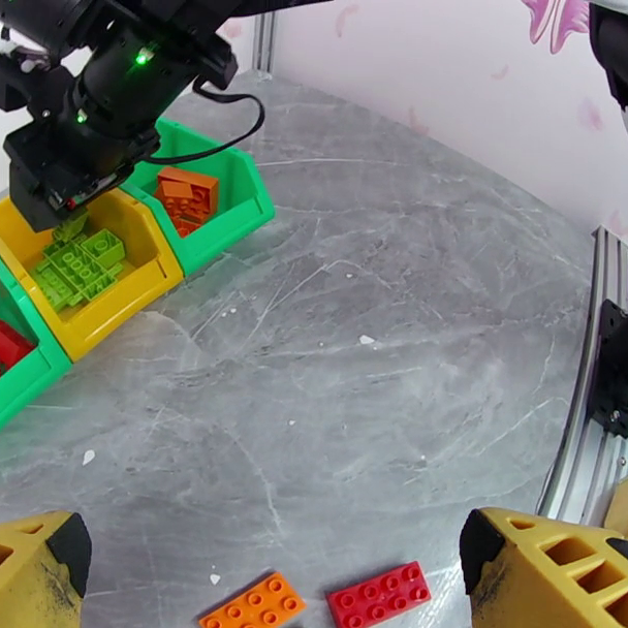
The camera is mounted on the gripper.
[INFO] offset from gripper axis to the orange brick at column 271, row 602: left by 1 centimeter, down by 18 centimeters
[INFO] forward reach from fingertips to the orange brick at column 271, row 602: 7 centimeters
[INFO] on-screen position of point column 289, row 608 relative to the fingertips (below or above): below
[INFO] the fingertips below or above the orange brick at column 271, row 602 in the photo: above
